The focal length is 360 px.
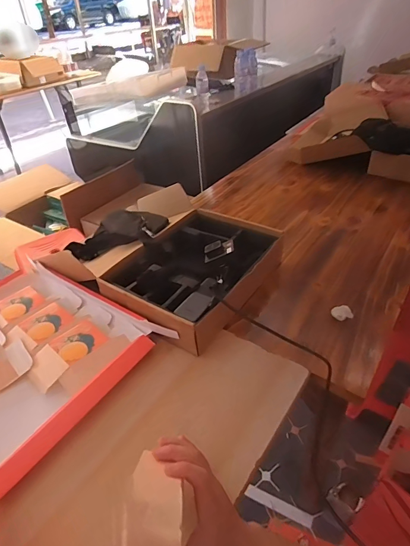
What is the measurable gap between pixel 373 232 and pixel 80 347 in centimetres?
77.7

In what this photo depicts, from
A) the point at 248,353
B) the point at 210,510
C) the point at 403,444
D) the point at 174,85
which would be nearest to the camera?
the point at 210,510

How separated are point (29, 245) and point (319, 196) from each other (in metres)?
1.18

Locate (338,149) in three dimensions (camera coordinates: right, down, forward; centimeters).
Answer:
(49.2, -45.5, 134.6)

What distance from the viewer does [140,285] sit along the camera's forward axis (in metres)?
0.76

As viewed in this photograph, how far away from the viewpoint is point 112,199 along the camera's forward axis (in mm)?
2190

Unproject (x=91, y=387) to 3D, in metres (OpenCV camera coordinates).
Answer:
(-0.190, 0.192, 0.608)

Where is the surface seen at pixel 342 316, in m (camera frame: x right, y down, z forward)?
(0.275, 0.088, 0.726)

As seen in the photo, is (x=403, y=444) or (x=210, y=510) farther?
(x=403, y=444)

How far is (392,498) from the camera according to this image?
0.75 meters

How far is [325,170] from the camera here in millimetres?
1385

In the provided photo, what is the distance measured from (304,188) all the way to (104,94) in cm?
154.3

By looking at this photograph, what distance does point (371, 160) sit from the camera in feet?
4.29

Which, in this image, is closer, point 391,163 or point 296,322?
point 296,322

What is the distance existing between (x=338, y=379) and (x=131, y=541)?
0.40 meters

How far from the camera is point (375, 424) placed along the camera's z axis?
1182mm

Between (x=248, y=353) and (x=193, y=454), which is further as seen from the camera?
(x=248, y=353)

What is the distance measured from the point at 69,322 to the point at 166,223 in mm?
365

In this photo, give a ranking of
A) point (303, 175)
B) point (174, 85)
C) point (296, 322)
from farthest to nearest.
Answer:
point (174, 85) > point (303, 175) > point (296, 322)

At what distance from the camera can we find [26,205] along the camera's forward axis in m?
2.38

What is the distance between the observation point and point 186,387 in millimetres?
646

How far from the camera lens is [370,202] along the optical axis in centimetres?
117.8

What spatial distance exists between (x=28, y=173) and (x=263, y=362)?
2.42m
